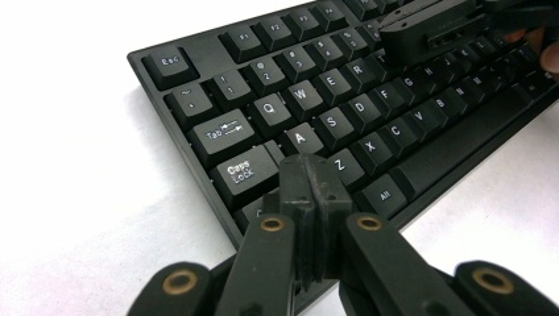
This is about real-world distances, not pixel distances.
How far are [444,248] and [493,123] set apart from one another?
7.8cm

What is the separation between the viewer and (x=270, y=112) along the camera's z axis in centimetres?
12.5

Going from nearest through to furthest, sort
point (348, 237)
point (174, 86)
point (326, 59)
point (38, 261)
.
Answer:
point (348, 237) → point (38, 261) → point (174, 86) → point (326, 59)

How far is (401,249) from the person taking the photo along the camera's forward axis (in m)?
0.055

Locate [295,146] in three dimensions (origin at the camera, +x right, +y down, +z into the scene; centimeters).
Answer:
(0.8, -0.5, 12.1)

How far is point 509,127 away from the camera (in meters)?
0.165

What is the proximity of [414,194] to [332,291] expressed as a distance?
0.185 feet

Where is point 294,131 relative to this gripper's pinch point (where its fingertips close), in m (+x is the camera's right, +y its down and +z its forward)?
(-0.004, -0.018, 0.012)

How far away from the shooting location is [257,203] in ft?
0.358

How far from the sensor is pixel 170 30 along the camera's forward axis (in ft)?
0.520

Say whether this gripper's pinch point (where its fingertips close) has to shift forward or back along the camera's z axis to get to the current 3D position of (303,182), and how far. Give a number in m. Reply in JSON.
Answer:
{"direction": "back", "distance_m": 0.032}

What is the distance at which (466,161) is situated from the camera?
14.7 centimetres

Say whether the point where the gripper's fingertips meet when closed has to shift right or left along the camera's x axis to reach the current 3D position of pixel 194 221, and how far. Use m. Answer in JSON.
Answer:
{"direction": "left", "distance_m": 0.045}

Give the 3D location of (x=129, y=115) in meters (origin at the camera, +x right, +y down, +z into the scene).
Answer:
(-0.069, -0.020, 0.132)

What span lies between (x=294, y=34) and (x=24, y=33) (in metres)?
0.133

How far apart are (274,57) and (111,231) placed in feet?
0.348

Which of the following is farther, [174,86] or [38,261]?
[174,86]

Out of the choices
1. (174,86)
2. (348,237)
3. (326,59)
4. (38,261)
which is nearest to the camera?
(348,237)

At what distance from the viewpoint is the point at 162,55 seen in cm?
12.4

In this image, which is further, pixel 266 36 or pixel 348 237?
pixel 266 36

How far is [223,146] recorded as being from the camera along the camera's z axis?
0.114 m

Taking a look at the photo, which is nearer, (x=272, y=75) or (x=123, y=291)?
(x=123, y=291)

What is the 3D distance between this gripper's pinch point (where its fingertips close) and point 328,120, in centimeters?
3.2

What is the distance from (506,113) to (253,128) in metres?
0.150

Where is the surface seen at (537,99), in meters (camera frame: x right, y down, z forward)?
(0.162, -0.036, 0.177)

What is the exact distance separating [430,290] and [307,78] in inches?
4.52

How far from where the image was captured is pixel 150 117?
0.134 m
